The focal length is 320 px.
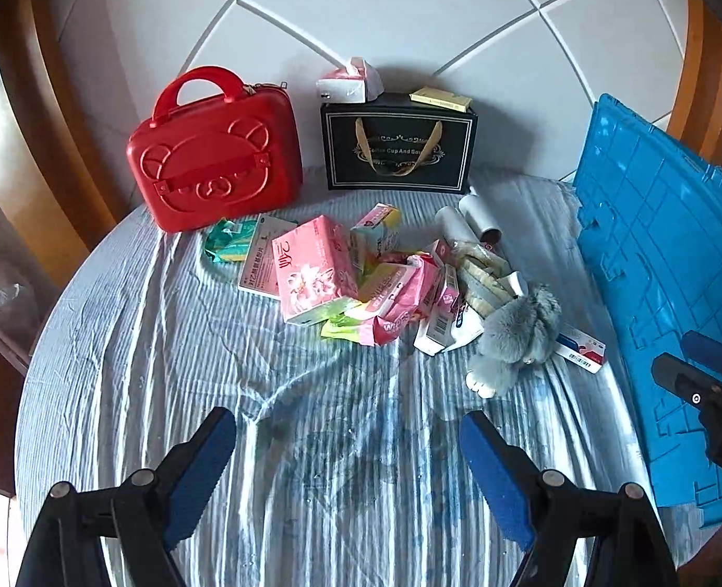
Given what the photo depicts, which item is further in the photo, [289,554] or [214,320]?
[214,320]

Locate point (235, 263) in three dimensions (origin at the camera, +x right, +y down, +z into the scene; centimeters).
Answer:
(-20.5, -5.3, 49.9)

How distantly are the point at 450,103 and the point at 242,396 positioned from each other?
1.864 ft

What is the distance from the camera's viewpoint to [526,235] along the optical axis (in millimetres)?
536

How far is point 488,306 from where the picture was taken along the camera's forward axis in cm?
34.4

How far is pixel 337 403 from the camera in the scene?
0.35 m

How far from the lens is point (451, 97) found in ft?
1.68

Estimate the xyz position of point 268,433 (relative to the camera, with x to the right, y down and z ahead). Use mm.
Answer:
(-103, 155, 323)

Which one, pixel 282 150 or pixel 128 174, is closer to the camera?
pixel 282 150

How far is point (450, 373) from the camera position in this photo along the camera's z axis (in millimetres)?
370

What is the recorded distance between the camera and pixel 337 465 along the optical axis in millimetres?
303

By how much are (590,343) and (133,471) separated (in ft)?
2.06

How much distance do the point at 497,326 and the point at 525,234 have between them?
308 mm

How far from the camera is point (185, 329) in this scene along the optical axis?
41.9 cm

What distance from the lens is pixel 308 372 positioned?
0.38 m

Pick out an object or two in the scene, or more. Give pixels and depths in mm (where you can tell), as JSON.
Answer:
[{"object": "pink tissue pack", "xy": [317, 270], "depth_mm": 373}, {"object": "grey plush toy", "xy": [518, 338], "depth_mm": 317}, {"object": "red bear-face case", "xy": [216, 155], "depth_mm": 451}, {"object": "black gift bag", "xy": [398, 150], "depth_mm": 552}, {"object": "blue plastic crate", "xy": [670, 286]}, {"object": "striped blue sheet", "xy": [346, 494], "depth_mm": 282}]

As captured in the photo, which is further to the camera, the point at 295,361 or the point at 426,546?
the point at 295,361

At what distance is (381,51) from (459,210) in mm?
360
